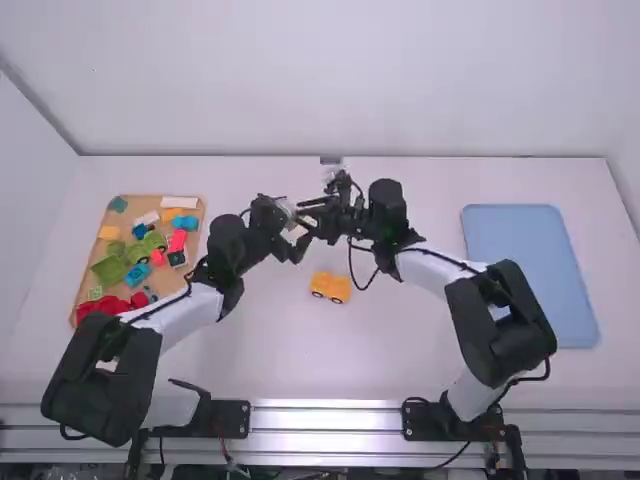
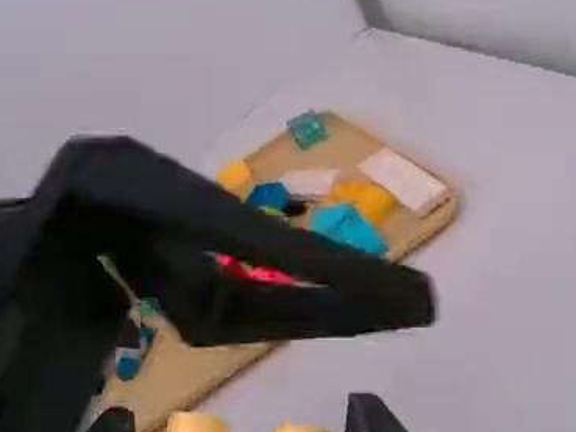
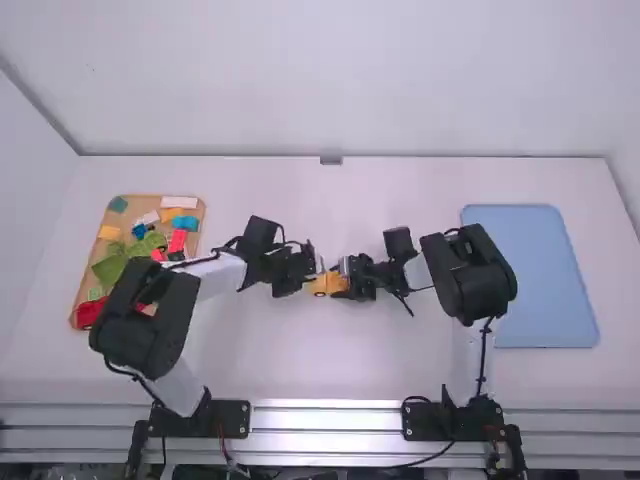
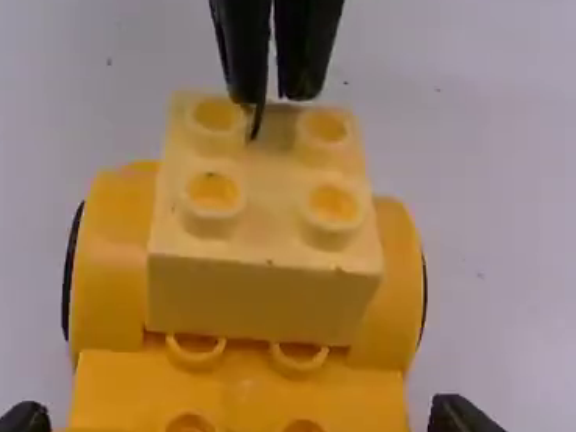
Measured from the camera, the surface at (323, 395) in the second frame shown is 15.6 inches away.
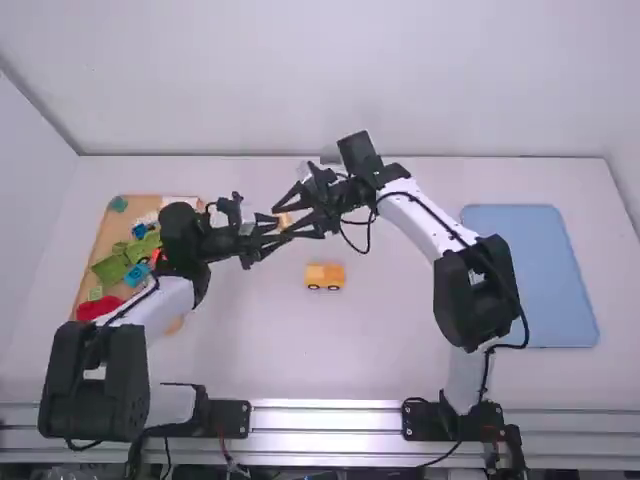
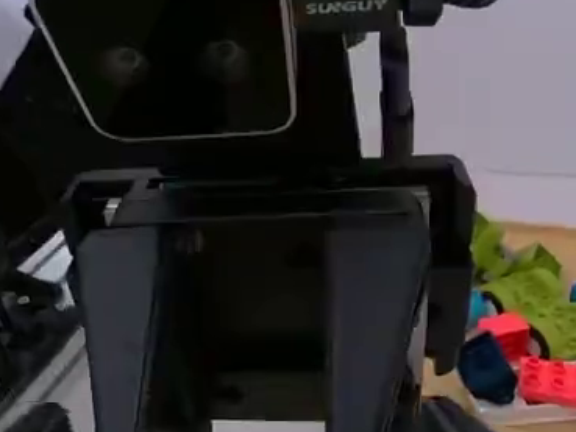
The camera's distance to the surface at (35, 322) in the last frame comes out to 19.4 inches.
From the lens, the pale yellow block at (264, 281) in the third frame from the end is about 3.4 inches away.
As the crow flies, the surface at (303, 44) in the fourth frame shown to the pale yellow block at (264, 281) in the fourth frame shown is 1.4 inches.
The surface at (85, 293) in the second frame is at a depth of 5.5 inches.
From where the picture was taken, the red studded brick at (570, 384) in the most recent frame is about 16.8 inches away.
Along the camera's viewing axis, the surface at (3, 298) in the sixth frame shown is 20.1 inches out.
